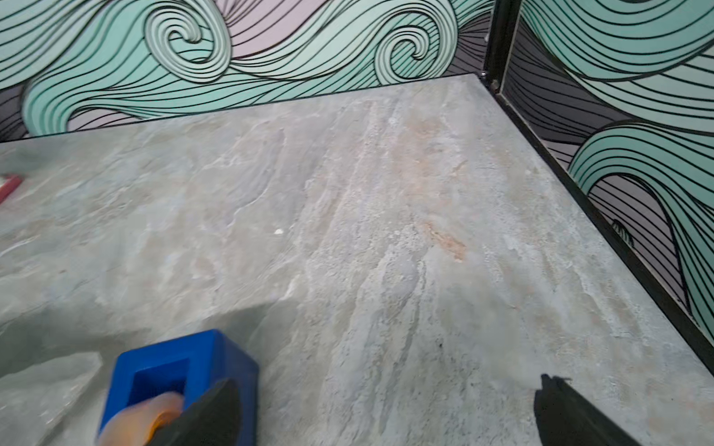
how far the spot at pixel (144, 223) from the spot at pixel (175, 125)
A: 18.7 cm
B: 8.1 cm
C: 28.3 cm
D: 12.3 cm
A: 18.7 cm
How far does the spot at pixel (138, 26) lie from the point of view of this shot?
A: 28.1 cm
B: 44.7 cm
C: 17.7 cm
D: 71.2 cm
B: 44.7 cm
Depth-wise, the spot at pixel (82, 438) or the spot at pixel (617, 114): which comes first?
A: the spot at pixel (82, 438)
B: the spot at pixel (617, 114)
A: the spot at pixel (82, 438)
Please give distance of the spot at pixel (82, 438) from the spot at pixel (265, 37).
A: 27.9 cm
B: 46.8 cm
B: 46.8 cm
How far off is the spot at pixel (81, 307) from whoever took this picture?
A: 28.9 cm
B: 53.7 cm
A: 28.9 cm
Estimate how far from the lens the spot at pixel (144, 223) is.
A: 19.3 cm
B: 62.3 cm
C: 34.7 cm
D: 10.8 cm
C: 34.7 cm
